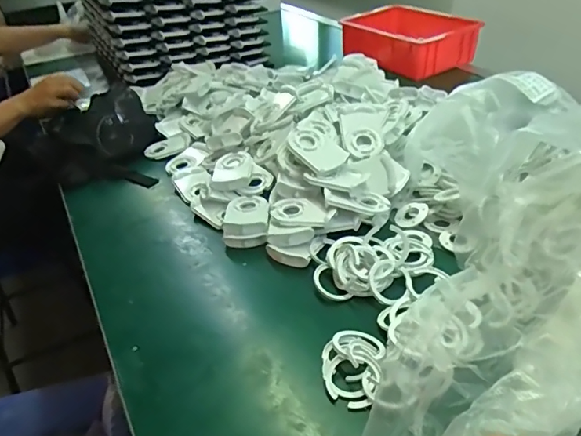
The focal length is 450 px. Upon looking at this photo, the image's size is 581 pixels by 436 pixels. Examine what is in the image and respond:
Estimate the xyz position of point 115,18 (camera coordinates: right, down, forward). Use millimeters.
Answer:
(-377, -427, 1002)

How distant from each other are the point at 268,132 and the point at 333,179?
17.8 centimetres

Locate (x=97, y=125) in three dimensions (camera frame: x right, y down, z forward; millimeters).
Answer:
(-344, -163, 813)

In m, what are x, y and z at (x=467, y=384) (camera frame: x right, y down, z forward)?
(0.144, 0.136, 0.362)

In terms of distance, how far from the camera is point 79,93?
1025 millimetres

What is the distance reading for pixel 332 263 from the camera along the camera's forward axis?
522 millimetres

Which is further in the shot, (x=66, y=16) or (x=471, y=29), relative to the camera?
(x=66, y=16)

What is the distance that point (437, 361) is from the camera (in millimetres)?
364

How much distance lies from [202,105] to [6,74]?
6.976 feet

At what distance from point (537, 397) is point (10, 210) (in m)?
1.138

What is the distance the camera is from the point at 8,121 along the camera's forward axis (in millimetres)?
955

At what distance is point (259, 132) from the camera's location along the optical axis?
766mm

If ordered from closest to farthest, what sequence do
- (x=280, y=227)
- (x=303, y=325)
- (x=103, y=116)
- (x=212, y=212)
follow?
(x=303, y=325) → (x=280, y=227) → (x=212, y=212) → (x=103, y=116)

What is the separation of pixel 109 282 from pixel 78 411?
823mm

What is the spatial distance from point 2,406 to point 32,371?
33.0 cm

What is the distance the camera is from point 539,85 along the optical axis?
639 millimetres

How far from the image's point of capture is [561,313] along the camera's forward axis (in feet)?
1.288

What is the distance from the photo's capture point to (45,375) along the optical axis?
1.399 metres

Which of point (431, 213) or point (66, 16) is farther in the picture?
point (66, 16)

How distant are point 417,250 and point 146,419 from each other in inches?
13.92

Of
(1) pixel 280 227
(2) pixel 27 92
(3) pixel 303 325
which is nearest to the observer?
(3) pixel 303 325

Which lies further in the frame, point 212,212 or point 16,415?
point 16,415

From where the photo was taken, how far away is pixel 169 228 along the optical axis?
25.26 inches
